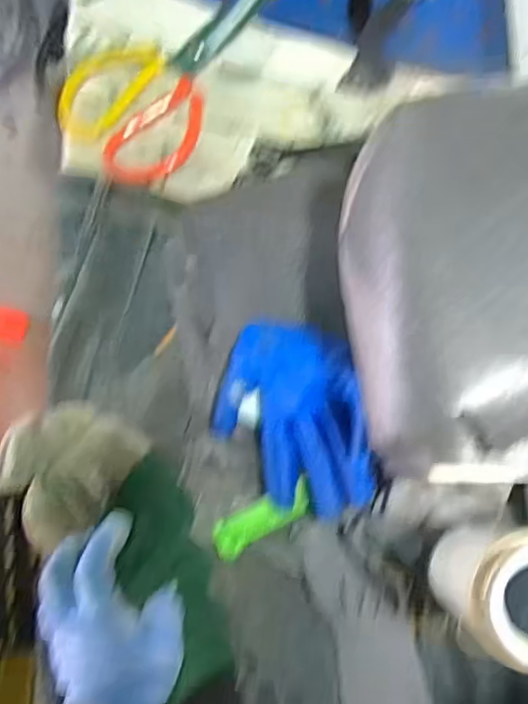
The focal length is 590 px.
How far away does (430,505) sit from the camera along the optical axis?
1.363ft

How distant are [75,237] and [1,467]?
203mm

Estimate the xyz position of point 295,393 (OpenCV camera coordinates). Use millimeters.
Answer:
(24, 31, 421)

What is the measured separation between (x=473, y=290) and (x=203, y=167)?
30.3 cm

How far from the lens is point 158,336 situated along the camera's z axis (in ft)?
1.63

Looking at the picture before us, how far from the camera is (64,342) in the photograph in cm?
50.7

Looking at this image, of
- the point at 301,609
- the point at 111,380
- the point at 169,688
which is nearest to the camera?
the point at 169,688

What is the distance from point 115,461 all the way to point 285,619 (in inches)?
6.94

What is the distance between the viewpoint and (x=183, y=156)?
0.55m

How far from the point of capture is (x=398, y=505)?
0.40 m

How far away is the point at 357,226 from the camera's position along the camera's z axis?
0.38 metres

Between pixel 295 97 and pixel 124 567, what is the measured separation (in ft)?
1.38

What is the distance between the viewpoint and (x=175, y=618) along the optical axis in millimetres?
402

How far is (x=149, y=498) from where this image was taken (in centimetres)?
43.0

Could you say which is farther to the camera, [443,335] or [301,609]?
[301,609]

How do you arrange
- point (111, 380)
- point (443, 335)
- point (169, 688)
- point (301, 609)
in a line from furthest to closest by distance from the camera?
point (111, 380)
point (301, 609)
point (169, 688)
point (443, 335)

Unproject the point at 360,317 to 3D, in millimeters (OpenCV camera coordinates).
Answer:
(59, -19, 356)

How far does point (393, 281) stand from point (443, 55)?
31.0cm

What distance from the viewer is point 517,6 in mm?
536

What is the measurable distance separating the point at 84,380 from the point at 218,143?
0.24m

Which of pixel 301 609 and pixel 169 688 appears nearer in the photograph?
pixel 169 688

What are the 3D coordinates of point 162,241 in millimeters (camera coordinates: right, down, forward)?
(-84, -90, 519)

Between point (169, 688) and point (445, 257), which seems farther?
point (169, 688)
